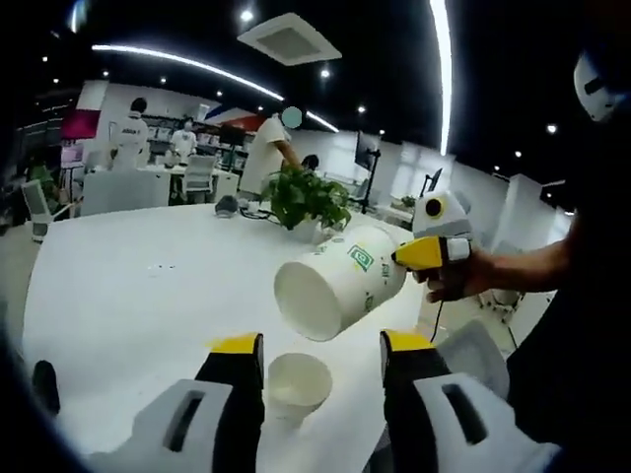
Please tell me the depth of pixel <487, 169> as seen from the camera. 12.9 ft
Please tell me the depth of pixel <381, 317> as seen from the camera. 1.7 ft
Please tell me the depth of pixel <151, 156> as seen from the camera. 10.2 ft
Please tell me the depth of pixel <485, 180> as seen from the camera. 13.2 ft
